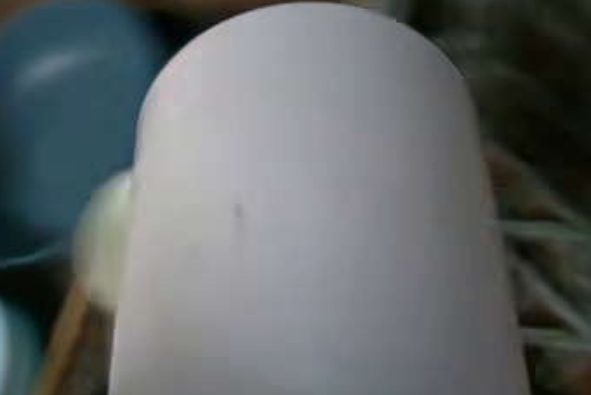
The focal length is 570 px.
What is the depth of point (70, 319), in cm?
38.7
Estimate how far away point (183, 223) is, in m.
0.081
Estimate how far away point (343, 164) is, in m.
0.079
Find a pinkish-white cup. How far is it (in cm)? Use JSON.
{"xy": [313, 261], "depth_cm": 7.3}
